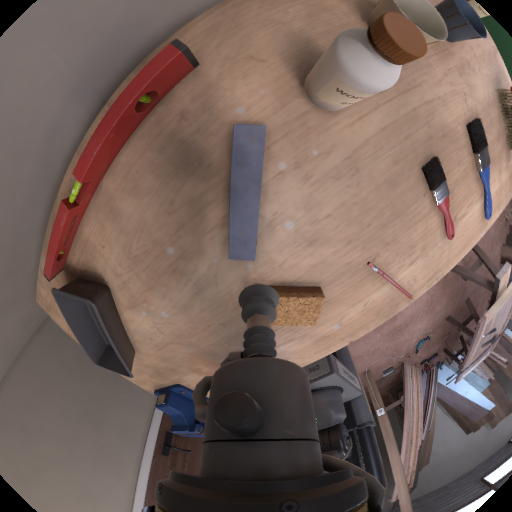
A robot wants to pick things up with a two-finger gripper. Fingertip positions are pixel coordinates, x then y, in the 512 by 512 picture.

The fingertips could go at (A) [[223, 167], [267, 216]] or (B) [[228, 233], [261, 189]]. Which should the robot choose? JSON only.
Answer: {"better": "A", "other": "too_narrow"}

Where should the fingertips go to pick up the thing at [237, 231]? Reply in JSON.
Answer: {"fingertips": [[221, 194], [269, 197]]}

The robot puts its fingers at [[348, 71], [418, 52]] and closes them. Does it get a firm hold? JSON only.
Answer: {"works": true}

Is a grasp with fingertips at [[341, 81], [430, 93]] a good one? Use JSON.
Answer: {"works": false, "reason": "slips"}

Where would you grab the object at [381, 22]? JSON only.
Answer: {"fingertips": [[346, 23], [404, 85]]}

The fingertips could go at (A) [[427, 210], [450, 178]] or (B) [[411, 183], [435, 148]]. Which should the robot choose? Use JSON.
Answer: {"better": "A", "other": "slips"}

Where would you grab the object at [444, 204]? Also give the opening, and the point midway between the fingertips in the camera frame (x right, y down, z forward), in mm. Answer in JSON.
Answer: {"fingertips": [[429, 212], [450, 182]], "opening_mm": 73, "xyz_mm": [304, -97, 226]}

